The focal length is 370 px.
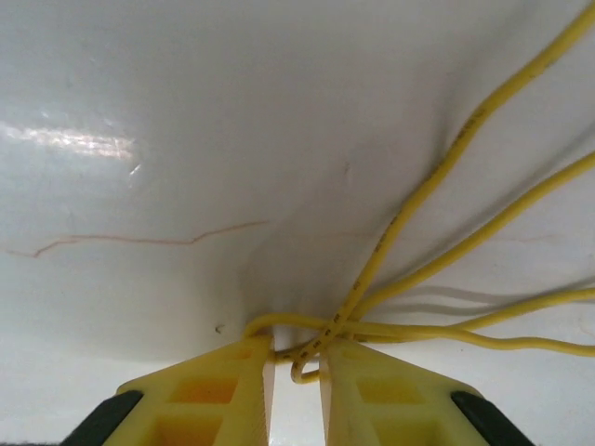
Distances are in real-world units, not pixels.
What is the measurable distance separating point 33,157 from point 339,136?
0.055 m

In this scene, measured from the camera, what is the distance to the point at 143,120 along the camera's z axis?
6.3 cm

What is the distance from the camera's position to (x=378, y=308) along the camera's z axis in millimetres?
91

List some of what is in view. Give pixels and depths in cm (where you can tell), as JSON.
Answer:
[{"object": "white desk", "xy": [138, 94], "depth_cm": 6.0}, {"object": "cables", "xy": [327, 326]}]

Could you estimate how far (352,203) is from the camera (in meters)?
0.075

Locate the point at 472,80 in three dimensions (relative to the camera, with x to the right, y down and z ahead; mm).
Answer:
(32, -26, 65)

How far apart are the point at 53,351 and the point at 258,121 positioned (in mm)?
76

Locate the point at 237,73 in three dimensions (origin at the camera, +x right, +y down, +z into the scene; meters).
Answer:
(-0.010, -0.025, 0.060)

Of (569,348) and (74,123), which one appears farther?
(569,348)

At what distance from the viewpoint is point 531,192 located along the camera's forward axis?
0.078m

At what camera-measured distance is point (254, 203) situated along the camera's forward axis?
7.3 centimetres

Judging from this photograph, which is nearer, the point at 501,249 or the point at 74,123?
the point at 74,123

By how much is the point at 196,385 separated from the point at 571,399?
0.422 ft

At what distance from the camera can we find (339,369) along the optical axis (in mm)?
73

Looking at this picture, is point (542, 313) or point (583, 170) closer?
point (583, 170)

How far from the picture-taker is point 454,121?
68 mm

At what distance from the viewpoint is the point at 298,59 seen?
6.0cm

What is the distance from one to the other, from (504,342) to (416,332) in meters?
0.029
